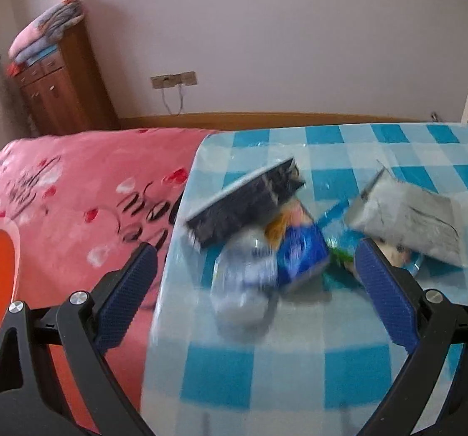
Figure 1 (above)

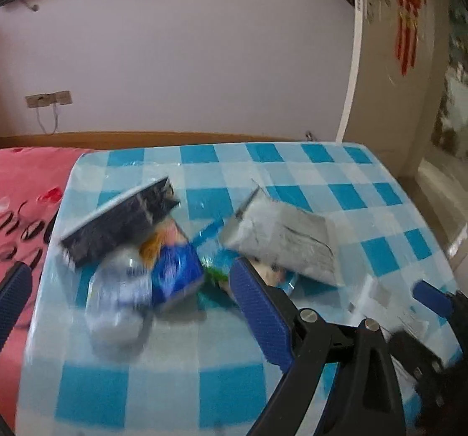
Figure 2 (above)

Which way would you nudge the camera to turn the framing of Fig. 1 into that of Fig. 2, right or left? right
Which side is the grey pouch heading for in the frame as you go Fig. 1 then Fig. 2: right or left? left
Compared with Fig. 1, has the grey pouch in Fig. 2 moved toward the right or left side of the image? left
